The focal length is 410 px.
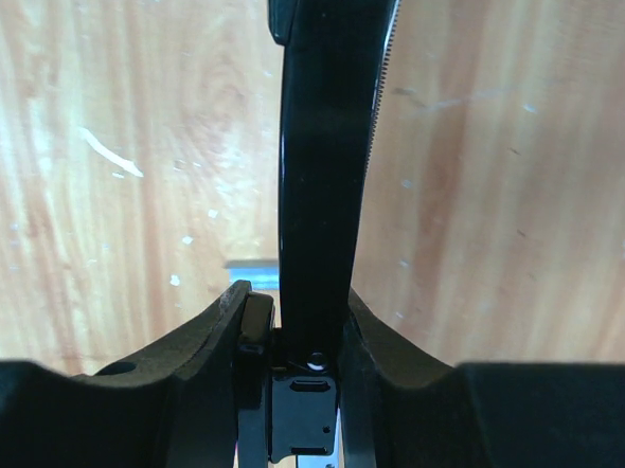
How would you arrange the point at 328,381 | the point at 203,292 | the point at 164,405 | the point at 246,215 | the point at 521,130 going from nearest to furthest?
the point at 164,405 < the point at 328,381 < the point at 521,130 < the point at 246,215 < the point at 203,292

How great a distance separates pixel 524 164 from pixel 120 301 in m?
0.218

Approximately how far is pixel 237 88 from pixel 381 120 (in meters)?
0.063

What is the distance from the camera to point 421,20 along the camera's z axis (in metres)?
0.158

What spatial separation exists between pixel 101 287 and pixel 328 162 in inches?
7.48

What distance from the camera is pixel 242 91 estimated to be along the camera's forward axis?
17.8cm

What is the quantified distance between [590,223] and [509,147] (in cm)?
5.1

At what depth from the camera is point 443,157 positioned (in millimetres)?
177

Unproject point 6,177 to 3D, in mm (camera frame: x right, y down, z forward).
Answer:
(-158, -29, 210)

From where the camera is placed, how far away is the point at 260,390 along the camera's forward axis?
108 millimetres

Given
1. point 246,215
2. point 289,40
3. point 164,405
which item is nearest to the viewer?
point 164,405

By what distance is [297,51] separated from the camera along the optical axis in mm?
83

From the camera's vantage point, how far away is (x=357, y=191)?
95 mm

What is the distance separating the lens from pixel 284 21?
0.081 m

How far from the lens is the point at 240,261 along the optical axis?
211 millimetres

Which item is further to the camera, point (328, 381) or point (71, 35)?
point (71, 35)

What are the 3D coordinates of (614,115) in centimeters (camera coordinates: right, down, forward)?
(11.9, -4.7, 16.1)

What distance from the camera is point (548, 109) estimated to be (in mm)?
164

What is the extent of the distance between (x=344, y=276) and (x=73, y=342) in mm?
219

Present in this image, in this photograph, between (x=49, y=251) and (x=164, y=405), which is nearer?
(x=164, y=405)

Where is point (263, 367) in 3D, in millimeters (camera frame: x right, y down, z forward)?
(-13, 35, 107)

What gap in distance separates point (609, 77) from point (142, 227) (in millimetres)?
216

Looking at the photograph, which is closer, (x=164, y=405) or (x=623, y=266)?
(x=164, y=405)
